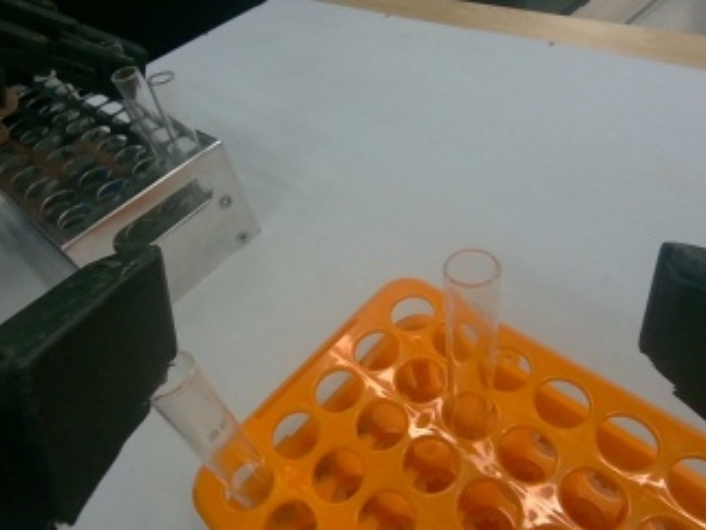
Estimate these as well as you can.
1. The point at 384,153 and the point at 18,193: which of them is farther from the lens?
the point at 384,153
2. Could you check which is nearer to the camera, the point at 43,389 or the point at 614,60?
the point at 43,389
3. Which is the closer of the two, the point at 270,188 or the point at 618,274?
the point at 618,274
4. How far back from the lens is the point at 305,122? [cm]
~41.5 centimeters
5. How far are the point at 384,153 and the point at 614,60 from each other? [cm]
~21.5 centimeters
